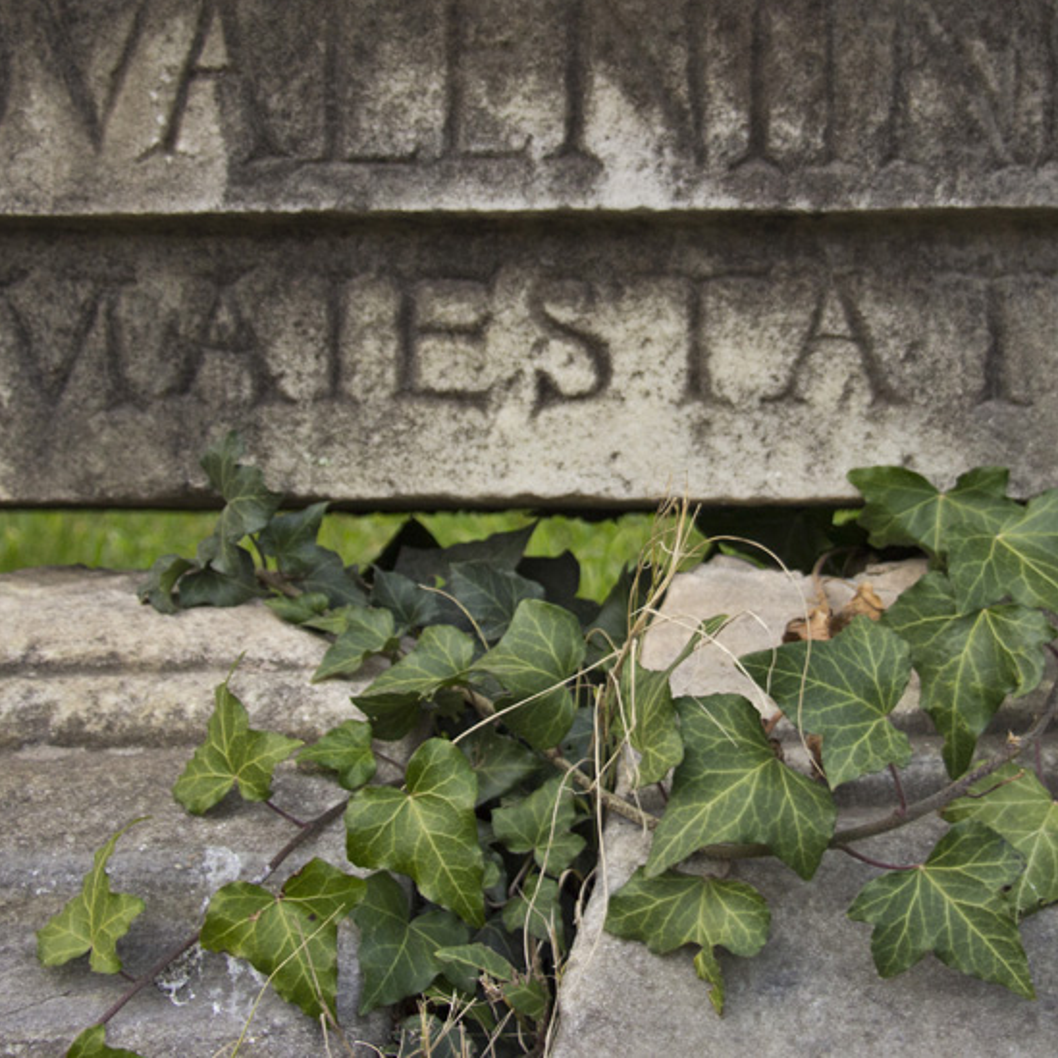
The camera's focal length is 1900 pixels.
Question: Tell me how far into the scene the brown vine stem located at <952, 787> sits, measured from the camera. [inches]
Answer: I'd say 27.2 in.

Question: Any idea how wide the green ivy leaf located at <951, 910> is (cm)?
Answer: Around 5.6 cm across.

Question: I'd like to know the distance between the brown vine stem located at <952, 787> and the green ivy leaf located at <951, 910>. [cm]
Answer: Close to 6.0 cm.

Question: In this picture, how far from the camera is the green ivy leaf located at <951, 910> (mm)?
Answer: Depth: 640 mm.

